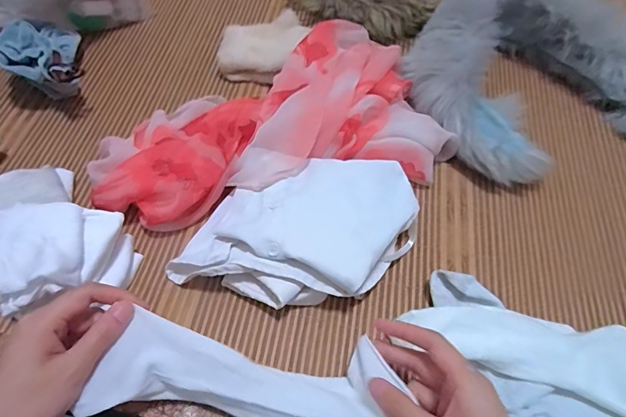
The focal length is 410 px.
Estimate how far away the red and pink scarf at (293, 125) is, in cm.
45.9
